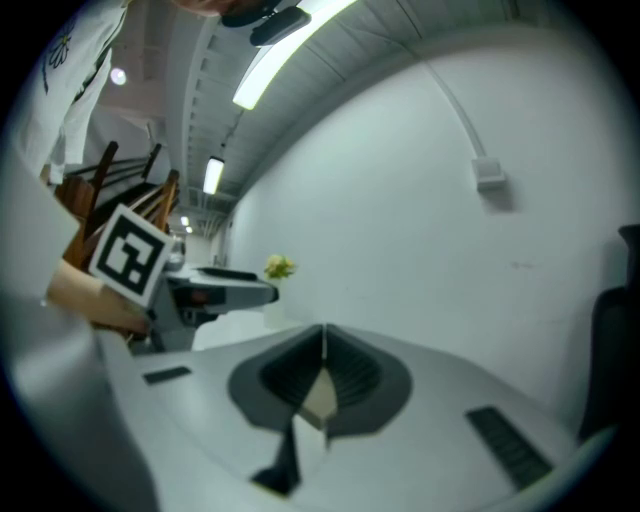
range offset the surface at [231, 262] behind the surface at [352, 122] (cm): 178.3
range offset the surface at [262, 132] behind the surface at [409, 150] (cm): 102.2
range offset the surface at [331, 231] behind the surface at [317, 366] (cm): 62.9
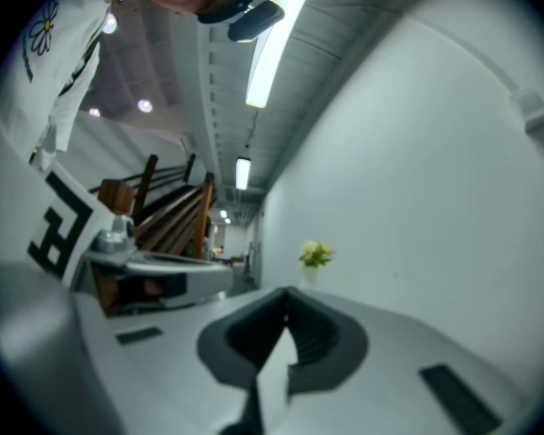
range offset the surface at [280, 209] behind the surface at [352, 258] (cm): 143.0
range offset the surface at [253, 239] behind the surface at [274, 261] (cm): 223.1
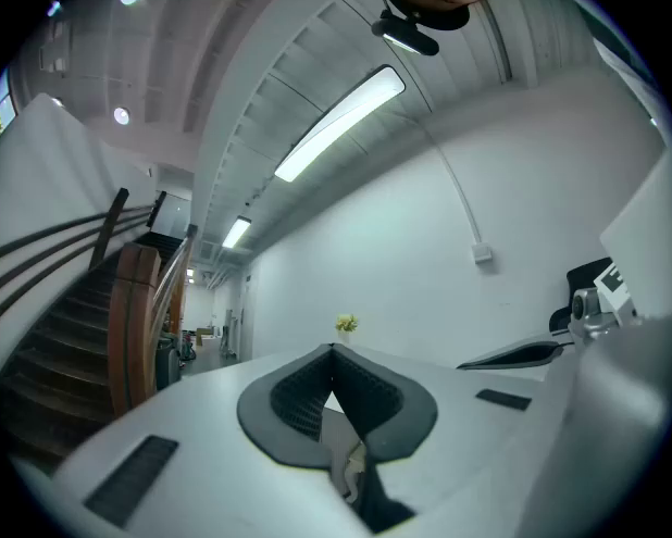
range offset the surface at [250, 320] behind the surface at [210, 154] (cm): 179.1
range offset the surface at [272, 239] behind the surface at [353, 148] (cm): 137.4
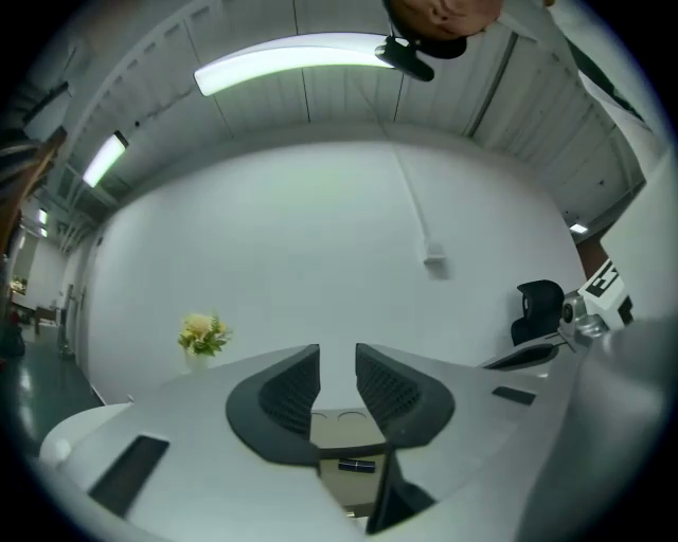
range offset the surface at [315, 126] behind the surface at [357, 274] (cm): 41.1
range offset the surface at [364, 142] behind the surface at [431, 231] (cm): 24.7
